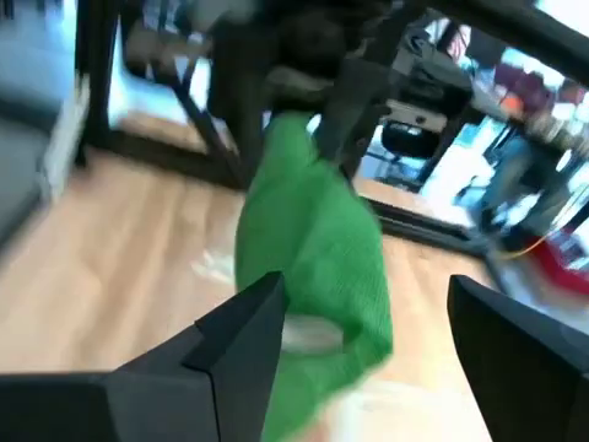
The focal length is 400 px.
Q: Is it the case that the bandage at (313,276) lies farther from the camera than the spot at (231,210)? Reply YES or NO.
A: NO
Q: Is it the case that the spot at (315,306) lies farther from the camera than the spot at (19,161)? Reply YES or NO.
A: NO
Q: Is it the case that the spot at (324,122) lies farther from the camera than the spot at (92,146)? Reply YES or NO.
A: NO
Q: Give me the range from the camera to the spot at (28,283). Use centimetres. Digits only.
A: 41.3
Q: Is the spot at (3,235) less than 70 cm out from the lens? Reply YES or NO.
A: YES
